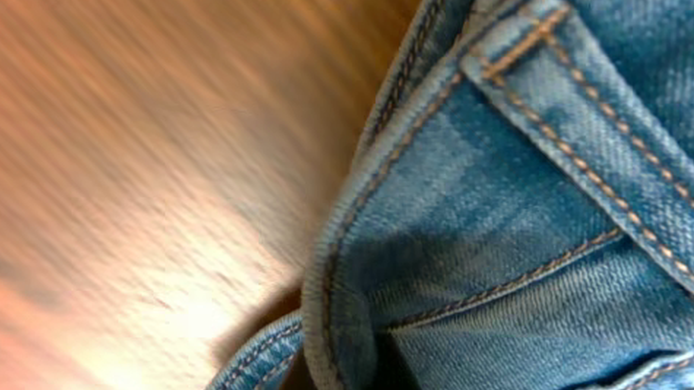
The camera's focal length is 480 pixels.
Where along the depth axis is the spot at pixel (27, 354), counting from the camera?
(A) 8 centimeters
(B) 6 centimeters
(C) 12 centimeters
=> C
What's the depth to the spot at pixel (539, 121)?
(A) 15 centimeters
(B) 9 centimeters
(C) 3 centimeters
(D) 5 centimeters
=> B
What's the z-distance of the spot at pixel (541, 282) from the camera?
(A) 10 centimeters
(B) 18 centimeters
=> A
